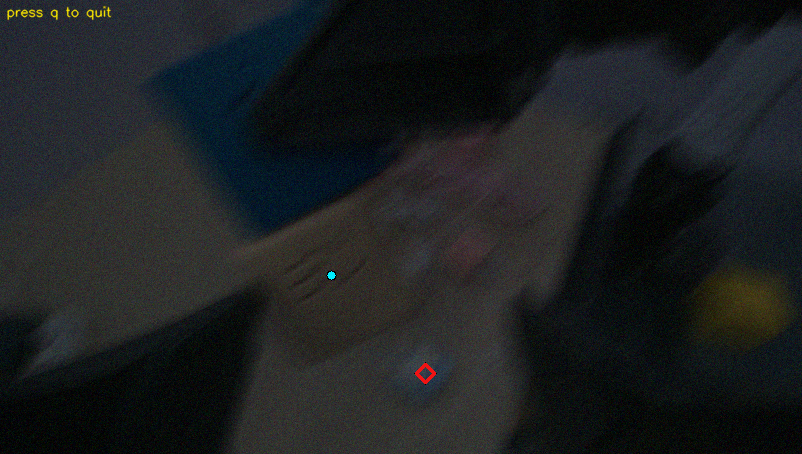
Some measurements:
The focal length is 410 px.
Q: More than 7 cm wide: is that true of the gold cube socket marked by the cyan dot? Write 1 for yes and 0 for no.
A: 0
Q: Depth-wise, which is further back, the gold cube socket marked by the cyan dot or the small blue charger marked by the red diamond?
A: The small blue charger.
